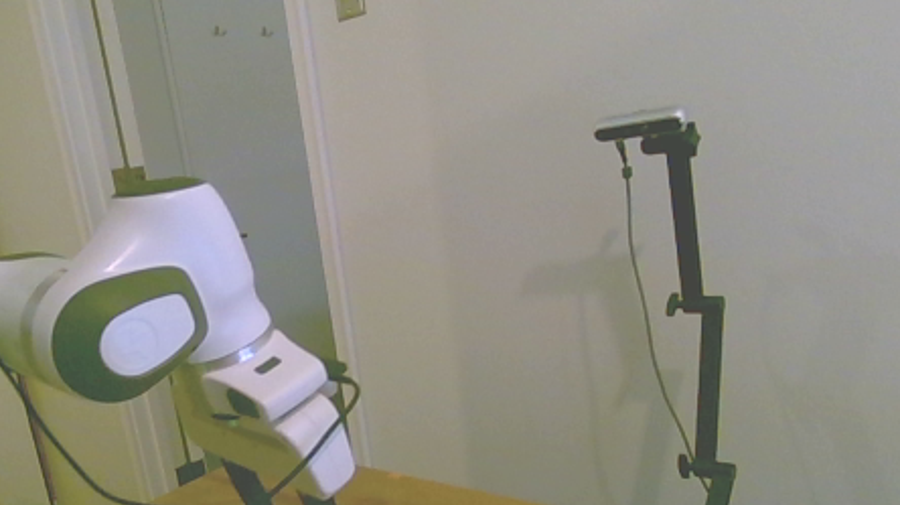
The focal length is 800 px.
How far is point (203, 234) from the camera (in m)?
0.578
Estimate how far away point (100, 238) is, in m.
0.560
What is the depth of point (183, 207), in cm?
56.7
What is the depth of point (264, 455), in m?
0.663
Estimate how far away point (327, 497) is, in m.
0.679
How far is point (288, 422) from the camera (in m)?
0.602
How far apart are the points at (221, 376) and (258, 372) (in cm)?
2.8
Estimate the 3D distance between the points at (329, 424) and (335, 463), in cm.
3.1
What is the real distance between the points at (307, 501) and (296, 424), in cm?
9.6
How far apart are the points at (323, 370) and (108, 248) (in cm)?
17.9
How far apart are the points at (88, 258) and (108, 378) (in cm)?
8.6
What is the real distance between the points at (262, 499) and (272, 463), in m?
0.110
